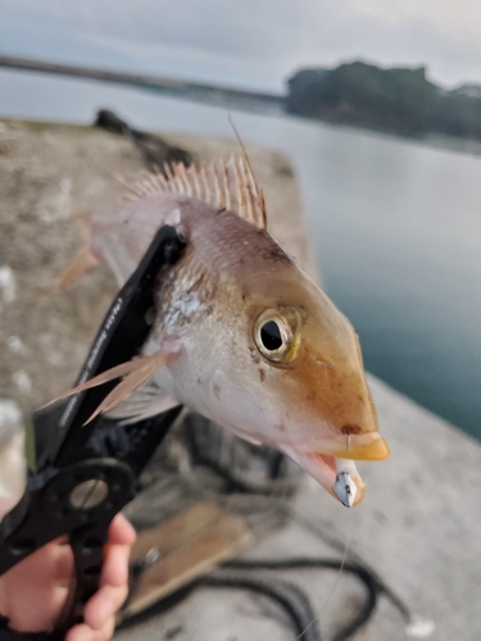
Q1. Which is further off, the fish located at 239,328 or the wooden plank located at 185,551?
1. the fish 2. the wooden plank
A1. 2

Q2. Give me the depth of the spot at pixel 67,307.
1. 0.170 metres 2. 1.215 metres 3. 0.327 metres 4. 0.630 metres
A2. 4

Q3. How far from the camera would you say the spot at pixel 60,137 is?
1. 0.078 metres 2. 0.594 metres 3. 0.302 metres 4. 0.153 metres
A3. 2

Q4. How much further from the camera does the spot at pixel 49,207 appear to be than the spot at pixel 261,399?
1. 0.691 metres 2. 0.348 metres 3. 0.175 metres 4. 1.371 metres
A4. 2

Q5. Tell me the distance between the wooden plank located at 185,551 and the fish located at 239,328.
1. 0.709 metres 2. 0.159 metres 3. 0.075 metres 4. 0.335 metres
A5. 4

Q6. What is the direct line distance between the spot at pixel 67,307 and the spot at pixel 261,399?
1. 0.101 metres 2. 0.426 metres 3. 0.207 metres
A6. 2

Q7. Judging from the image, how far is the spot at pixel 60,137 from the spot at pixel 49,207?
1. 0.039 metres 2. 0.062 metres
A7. 2

